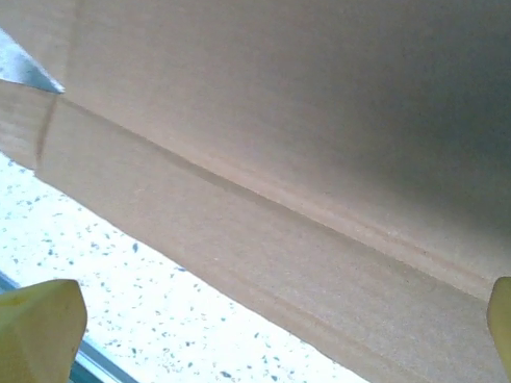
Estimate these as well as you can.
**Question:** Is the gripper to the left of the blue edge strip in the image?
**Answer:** no

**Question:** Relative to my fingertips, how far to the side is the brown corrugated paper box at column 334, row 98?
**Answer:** right: 1.9 centimeters

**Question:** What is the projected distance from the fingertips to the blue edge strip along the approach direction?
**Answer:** 6.9 centimeters

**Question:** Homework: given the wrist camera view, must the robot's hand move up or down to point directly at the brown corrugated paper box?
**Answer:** up

